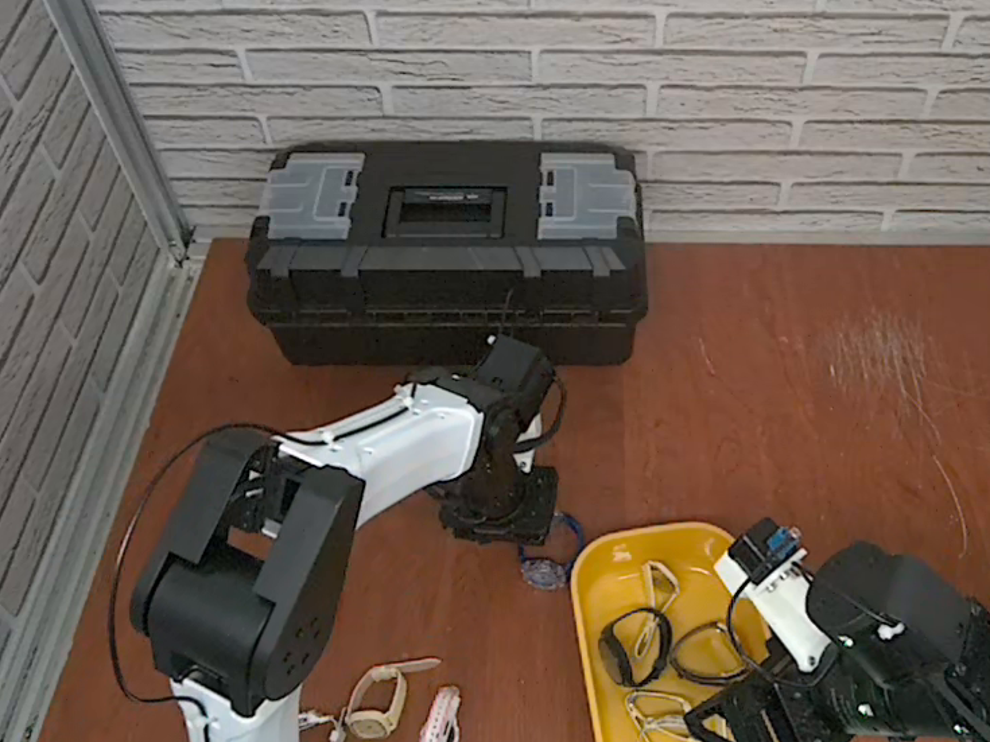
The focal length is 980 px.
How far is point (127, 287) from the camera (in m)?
1.170
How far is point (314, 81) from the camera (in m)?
1.101
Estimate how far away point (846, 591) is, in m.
0.538
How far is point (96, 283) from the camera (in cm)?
108.8
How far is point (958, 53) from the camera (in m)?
1.075
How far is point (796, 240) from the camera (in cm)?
125.8
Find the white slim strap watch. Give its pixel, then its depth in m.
(663, 587), 0.911 m
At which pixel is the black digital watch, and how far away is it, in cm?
(633, 644), 88.6 cm
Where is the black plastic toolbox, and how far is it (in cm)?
(358, 253), 97.7 cm
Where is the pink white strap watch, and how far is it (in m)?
(438, 738), 0.816 m
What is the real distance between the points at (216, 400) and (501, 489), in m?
0.431
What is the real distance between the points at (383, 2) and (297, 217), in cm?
24.4
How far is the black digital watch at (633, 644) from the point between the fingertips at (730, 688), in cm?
19.3
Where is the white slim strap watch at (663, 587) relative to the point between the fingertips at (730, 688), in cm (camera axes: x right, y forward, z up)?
-3.4, 20.5, 2.0
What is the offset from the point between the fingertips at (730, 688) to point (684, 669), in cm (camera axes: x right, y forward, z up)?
-1.7, 17.6, -4.7
